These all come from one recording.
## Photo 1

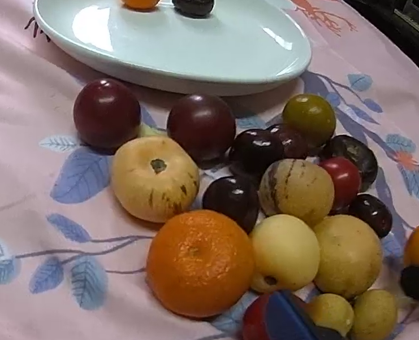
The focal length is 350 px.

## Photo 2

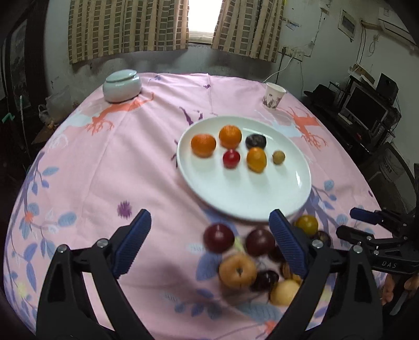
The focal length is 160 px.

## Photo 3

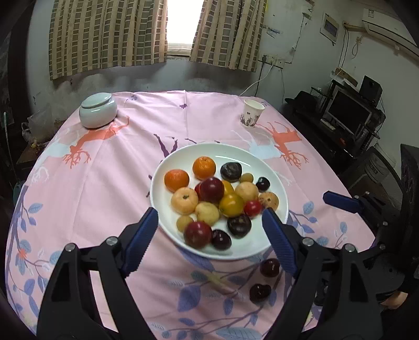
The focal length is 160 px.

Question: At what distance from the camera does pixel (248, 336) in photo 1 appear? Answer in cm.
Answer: Approx. 13.3 cm.

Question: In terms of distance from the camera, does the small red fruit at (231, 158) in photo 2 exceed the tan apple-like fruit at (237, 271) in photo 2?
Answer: Yes.

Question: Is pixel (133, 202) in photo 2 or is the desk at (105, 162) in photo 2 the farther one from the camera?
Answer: The desk at (105, 162) in photo 2.

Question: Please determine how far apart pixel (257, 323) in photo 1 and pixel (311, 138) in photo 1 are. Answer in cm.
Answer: Approx. 14.2 cm.

